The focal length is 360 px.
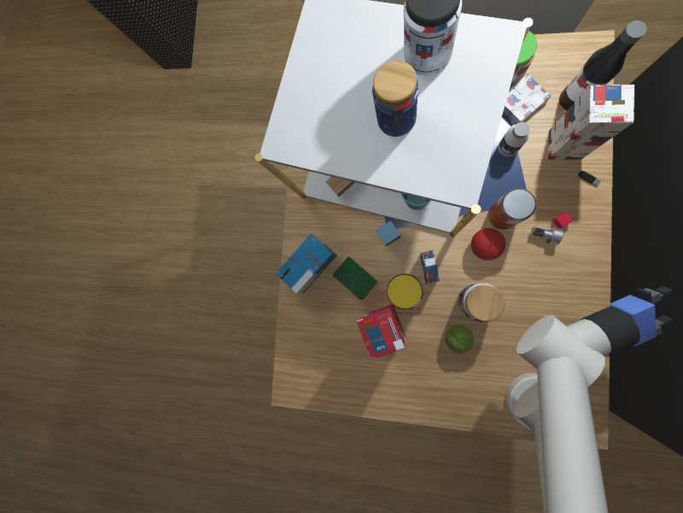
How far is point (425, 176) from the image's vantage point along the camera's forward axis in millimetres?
588

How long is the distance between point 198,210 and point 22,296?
3.985ft

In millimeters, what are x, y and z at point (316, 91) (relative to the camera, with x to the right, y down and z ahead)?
(-44, -288, 632)

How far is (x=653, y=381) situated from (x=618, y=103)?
68.2cm

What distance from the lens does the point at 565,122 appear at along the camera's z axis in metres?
0.742

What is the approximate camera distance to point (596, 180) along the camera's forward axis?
2.628ft

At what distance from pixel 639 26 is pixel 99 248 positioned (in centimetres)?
241.1

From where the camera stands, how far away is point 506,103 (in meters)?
0.828

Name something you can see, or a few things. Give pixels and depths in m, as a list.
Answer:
- block (562,220): 0.790 m
- box (306,264): 0.843 m
- can (512,209): 0.717 m

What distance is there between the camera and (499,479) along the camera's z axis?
1.622 m

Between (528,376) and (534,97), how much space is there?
0.619m

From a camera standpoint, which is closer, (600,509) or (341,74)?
(600,509)

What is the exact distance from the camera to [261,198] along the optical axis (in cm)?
192.3

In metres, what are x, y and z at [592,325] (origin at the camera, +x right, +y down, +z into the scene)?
(0.423, 0.116, 0.611)

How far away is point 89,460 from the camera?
198.6 cm

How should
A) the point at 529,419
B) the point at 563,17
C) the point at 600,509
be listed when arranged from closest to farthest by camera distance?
the point at 600,509 → the point at 529,419 → the point at 563,17

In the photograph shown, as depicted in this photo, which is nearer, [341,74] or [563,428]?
[563,428]

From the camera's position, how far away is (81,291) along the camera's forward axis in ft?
6.806
